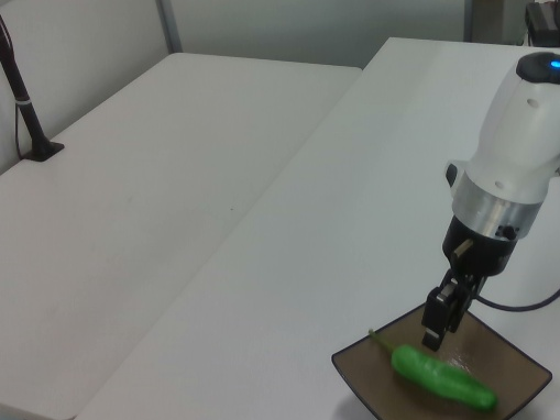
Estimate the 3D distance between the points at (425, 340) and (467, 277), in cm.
10.5
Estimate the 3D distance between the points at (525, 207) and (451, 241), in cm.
9.4
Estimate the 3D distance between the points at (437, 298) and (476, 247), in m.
0.070
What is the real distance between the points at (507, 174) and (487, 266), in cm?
11.4
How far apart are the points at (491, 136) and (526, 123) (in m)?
0.040
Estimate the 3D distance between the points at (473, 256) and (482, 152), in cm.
11.5
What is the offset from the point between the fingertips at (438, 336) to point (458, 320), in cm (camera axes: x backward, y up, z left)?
-0.2, 2.0, -2.5
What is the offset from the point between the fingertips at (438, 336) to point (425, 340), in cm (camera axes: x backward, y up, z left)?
3.1, 0.2, 2.0
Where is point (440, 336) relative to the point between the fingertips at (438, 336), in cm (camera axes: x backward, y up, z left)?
3.7, 0.7, 0.2
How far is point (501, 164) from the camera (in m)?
0.654
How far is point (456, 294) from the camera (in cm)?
73.9
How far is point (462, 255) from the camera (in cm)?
72.0
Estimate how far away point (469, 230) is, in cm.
72.3
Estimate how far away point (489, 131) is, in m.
0.655
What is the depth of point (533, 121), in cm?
62.0
